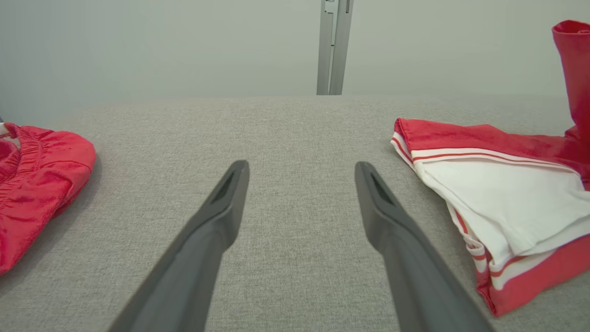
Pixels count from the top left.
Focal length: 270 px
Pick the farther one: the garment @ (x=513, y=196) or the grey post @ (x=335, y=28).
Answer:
the grey post
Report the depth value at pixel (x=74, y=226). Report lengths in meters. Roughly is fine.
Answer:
approx. 0.22 meters
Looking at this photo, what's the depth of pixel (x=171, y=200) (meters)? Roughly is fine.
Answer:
approx. 0.25 meters
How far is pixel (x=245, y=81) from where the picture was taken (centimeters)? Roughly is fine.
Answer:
approx. 74 centimeters
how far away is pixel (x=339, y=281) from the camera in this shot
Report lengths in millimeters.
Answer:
approx. 194 millimeters
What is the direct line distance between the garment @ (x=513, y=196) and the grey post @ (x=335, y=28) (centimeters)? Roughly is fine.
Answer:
approx. 59 centimeters
